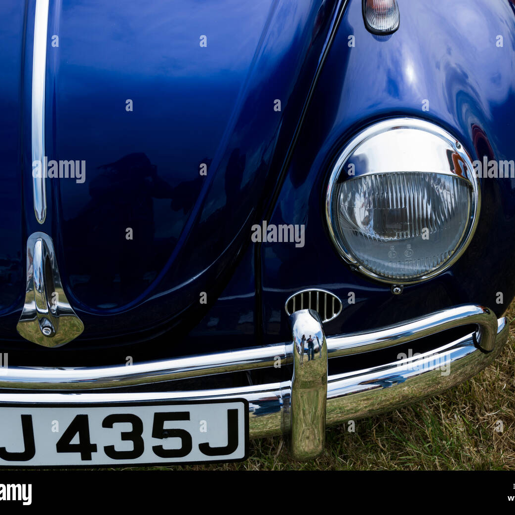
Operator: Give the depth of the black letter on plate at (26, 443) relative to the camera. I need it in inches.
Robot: ~52.2 inches
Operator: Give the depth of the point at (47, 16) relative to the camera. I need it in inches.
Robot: ~54.2 inches
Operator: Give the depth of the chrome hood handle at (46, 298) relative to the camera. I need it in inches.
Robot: ~51.9 inches
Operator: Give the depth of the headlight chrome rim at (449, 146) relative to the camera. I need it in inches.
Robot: ~53.0 inches
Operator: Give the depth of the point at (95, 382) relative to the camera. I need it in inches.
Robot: ~51.3 inches
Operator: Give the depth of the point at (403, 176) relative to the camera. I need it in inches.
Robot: ~51.7 inches
